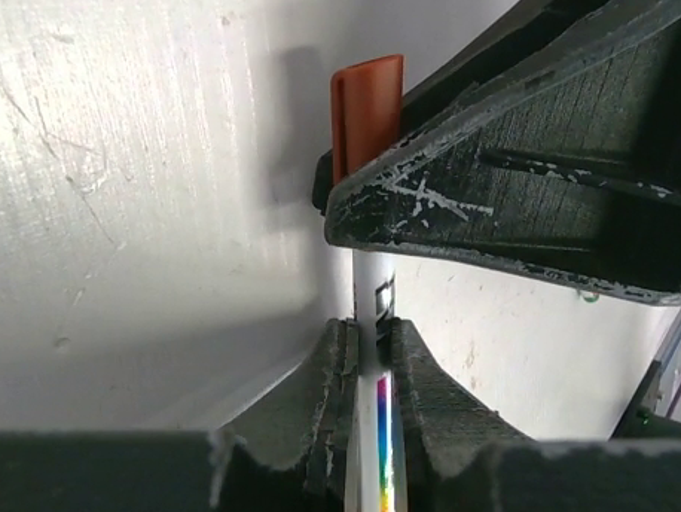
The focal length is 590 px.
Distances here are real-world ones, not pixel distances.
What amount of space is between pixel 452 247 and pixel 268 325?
4.6cm

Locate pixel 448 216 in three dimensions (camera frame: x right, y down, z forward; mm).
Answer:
(22, -8, 120)

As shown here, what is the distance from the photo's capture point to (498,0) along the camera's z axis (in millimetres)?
190

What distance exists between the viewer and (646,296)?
0.12 metres

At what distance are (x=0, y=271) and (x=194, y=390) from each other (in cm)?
4.6

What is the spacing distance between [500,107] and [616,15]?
2.6cm

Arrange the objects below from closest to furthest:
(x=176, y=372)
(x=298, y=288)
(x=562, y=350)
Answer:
(x=176, y=372) → (x=298, y=288) → (x=562, y=350)

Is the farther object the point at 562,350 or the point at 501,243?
the point at 562,350

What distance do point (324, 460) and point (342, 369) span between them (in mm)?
40

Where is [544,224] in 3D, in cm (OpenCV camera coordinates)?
(4.4, -0.7, 12.3)

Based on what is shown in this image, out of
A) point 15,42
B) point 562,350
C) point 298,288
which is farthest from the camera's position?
point 562,350

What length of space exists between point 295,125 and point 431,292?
8.3cm

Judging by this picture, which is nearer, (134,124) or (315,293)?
(134,124)

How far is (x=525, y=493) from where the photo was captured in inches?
1.28

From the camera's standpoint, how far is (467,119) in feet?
0.36

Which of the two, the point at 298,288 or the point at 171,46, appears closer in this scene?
the point at 171,46

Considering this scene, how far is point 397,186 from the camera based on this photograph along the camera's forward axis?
11.7cm

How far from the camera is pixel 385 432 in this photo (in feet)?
0.51

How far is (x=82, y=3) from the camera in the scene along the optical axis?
0.301ft

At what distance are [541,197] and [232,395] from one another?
0.08m

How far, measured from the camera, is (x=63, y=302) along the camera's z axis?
0.10 m

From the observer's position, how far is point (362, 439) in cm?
15.6

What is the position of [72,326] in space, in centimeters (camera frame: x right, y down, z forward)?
(-4.5, 1.2, 10.0)
